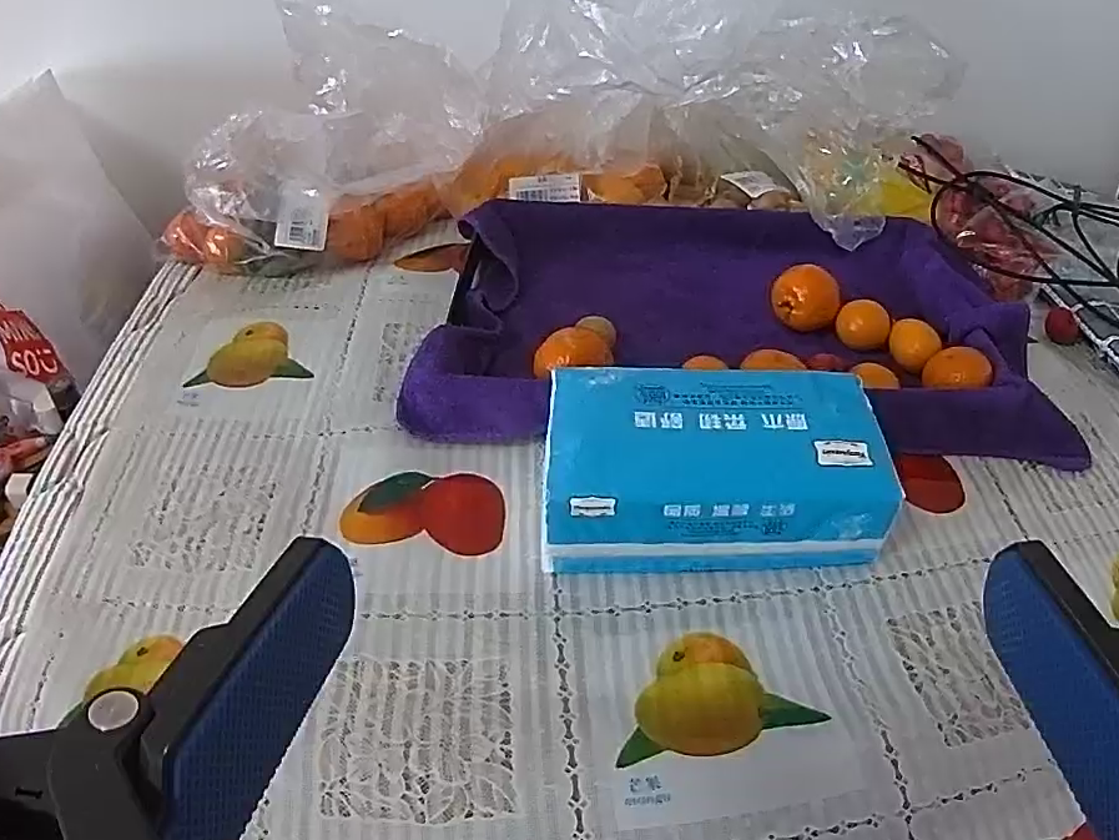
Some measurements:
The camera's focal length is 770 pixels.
- What gripper opening do I need for the blue tissue pack at pixel (x=715, y=467), in centimetres? Leave out the unit.
= 9.1
- At what distance from the camera does the blue tissue pack at pixel (x=715, y=467) appear, in centimetres? Leave out the unit.
= 31.8
- What is the longest measurement of the blue tissue pack at pixel (x=715, y=467), in centimetres? Leave out the unit.
= 15.2
- So which is further, the fruit-print tablecloth at pixel (x=434, y=760) or the purple cloth at pixel (x=684, y=273)?
= purple cloth
